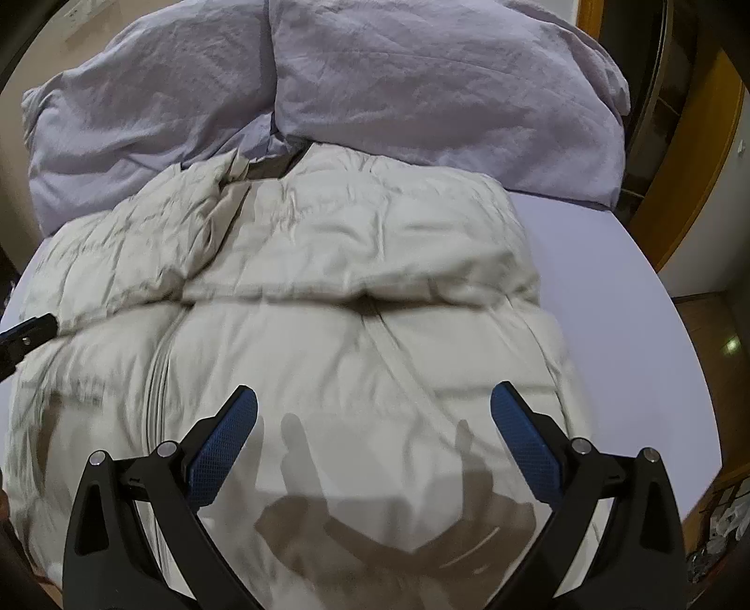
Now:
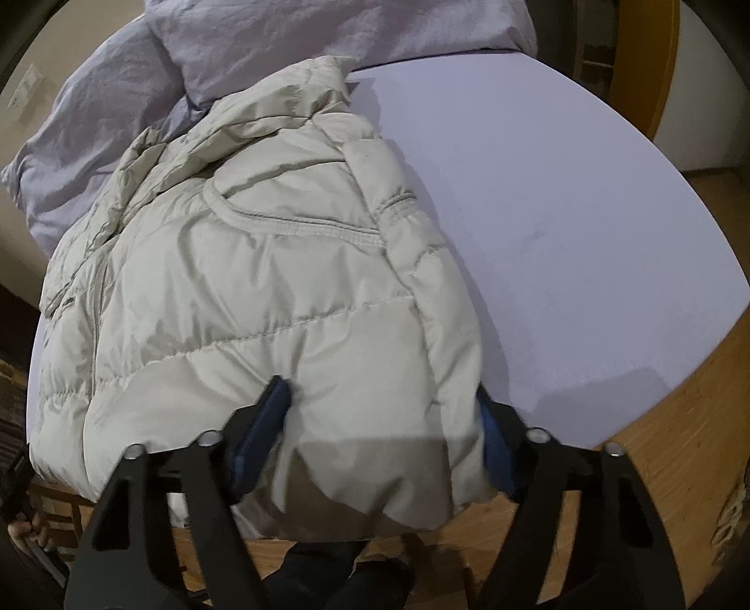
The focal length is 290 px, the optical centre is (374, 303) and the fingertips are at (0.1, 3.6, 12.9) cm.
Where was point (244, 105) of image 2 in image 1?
[461, 258]
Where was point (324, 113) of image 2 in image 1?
[525, 302]
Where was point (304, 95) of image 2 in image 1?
[516, 269]
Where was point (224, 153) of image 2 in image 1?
[404, 299]
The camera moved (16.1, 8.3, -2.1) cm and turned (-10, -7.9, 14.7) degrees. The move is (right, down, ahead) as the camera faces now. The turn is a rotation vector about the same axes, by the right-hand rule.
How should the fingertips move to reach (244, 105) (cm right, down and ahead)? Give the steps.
Match in image 1: (461, 258)
Lens distortion: too large to triangulate
Estimated depth ≈ 17.0 cm
Right of the camera ≈ -10.1 cm
Down from the camera ≈ -15.4 cm
From the fingertips = (right, down, depth) - fingertips = (-10.1, -15.4, 17.0) - (0.1, 3.6, 12.9) = (-10.2, -19.0, 4.1) cm
Between the fingers? no
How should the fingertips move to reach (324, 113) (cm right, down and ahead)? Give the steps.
Match in image 1: (525, 302)
Lens distortion: too large to triangulate
Estimated depth ≈ 18.3 cm
Right of the camera ≈ -3.8 cm
Down from the camera ≈ -14.4 cm
From the fingertips = (right, down, depth) - fingertips = (-3.8, -14.4, 18.3) - (0.1, 3.6, 12.9) = (-3.9, -18.0, 5.4) cm
Between the fingers? no
